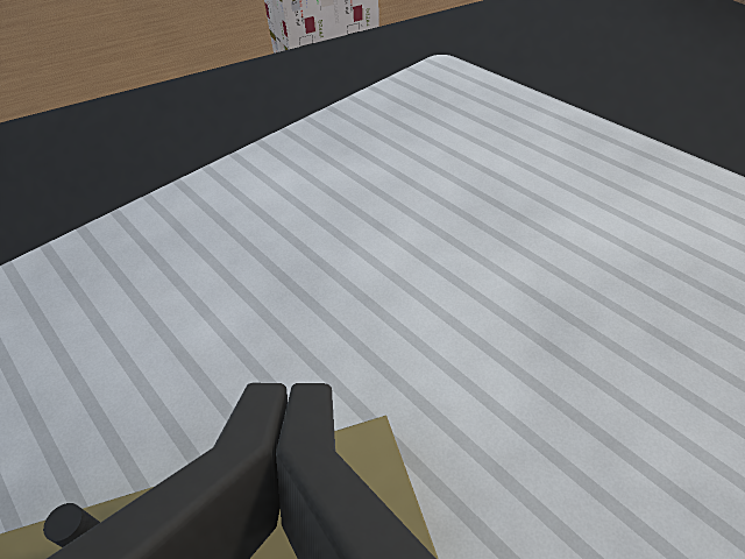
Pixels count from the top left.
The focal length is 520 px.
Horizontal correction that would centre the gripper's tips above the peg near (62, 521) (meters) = 0.053
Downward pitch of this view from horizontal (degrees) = 48
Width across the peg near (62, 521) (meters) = 0.008
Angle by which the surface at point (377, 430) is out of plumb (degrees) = 90
